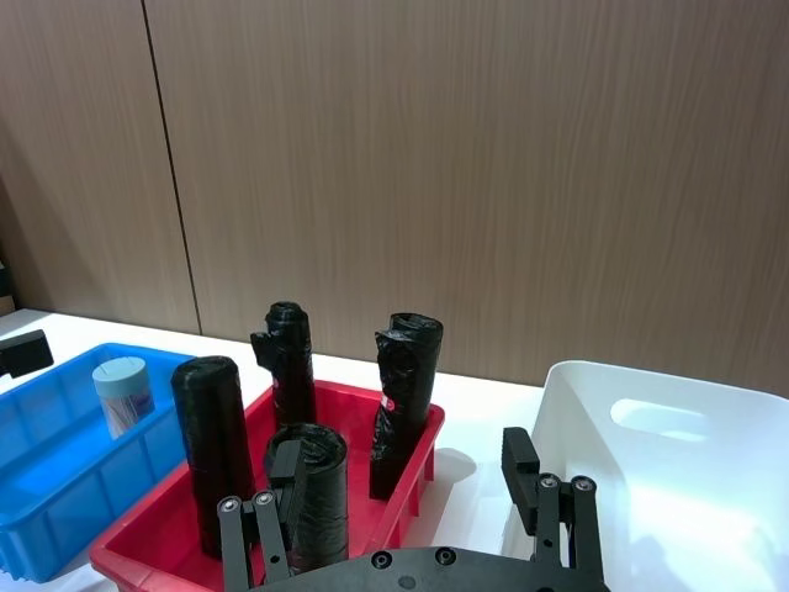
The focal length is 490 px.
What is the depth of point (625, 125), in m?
0.486
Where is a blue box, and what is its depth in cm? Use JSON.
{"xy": [69, 477], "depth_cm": 37.0}
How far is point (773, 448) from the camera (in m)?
0.385
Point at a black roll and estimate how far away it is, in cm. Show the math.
Location: (206, 391)
Edges: (187, 461), (248, 452)
Apparent size = √((248 - 187)² + (461 - 452)²) = 62 px
Actual size ≈ 4.2 cm
Depth = focal length · actual size / apparent size = 490 · 4.2 / 62 = 33.2 cm
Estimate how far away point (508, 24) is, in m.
0.486
